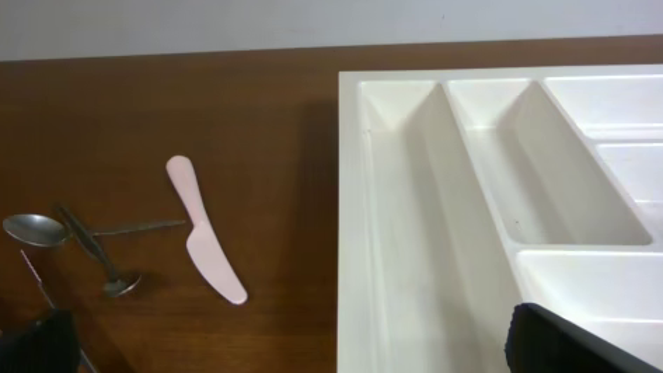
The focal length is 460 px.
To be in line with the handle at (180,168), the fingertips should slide 4 inches left.
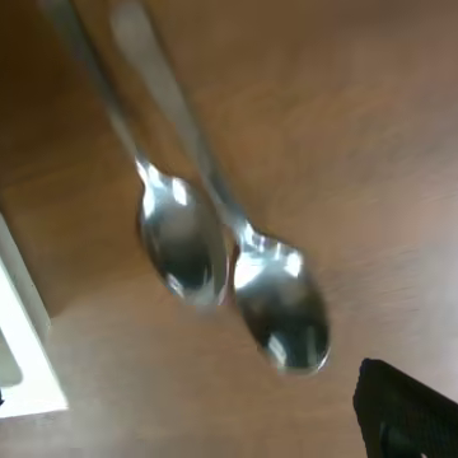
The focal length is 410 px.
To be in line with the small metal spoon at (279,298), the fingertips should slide 2 inches right.
